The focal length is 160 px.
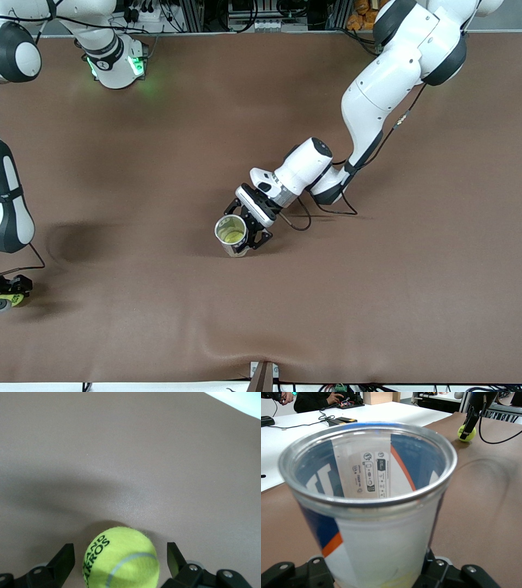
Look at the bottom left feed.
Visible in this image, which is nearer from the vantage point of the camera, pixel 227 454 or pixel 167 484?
pixel 167 484

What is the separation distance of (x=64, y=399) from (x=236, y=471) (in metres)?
0.23

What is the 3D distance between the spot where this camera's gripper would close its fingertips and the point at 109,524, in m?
0.03

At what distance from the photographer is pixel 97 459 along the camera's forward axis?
0.17 meters

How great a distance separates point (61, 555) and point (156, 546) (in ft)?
0.34

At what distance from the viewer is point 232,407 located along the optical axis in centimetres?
21.5

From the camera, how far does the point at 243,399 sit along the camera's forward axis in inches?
8.54

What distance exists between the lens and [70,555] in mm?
140

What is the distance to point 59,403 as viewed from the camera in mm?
166

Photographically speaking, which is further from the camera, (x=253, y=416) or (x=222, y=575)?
(x=253, y=416)

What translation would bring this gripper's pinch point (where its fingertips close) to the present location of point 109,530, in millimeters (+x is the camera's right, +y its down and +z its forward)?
(-10, -24, -19)

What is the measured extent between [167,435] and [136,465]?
2.19 inches

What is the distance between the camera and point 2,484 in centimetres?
15.2

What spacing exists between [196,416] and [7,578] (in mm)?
244

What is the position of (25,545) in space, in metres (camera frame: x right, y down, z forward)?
(-0.104, 0.054, 0.154)

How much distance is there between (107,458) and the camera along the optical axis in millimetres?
176

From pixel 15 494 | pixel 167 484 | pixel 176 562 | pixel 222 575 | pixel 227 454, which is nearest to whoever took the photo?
pixel 222 575

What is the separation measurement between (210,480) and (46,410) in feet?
0.69

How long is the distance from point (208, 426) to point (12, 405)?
225 mm

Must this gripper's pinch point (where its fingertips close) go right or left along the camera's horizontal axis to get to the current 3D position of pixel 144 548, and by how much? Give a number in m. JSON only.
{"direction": "right", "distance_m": 0.022}

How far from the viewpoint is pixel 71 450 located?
0.17m

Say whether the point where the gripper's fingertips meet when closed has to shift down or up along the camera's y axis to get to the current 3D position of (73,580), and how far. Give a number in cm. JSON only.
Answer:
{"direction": "down", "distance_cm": 3.4}

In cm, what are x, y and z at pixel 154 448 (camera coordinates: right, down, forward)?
(2.8, -5.0, 18.9)

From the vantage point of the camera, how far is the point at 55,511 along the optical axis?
0.530 ft

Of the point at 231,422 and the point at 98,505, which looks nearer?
the point at 98,505

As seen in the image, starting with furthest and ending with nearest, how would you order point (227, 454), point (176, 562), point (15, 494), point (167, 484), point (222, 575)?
point (227, 454)
point (167, 484)
point (15, 494)
point (176, 562)
point (222, 575)

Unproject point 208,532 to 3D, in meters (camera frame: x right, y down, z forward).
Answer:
(0.099, 0.055, 0.202)
